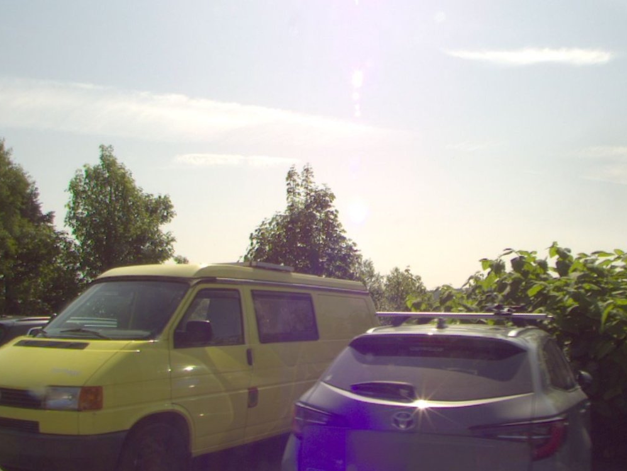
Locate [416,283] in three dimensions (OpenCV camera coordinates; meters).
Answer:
(2.74, 1.21, 16.23)

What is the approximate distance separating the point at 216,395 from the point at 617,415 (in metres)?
4.47

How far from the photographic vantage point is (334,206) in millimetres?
14793

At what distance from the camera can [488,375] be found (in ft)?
10.3

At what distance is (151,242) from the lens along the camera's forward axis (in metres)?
25.2

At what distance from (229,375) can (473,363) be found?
2.90 m

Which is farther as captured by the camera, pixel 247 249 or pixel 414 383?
pixel 247 249

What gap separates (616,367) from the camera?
21.4ft

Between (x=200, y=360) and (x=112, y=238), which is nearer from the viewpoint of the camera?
(x=200, y=360)

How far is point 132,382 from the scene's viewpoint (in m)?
4.71

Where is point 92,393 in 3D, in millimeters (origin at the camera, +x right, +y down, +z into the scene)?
(-1596, 1102, 4486)

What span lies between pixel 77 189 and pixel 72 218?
122cm

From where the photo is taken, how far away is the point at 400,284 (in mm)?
15133

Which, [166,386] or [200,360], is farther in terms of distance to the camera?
[200,360]

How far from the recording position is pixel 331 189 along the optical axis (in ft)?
49.7

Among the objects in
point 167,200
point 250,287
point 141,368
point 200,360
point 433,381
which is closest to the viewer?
point 433,381

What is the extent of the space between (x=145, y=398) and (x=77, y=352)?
2.07 ft

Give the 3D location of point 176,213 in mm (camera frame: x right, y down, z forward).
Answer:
(-5981, -892, 27678)

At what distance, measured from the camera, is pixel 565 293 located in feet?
25.0

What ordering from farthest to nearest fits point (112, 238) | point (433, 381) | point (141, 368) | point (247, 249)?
point (112, 238), point (247, 249), point (141, 368), point (433, 381)

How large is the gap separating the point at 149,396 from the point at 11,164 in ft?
80.1

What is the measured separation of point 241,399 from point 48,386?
68.4 inches

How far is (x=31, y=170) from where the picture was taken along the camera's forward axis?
87.8ft
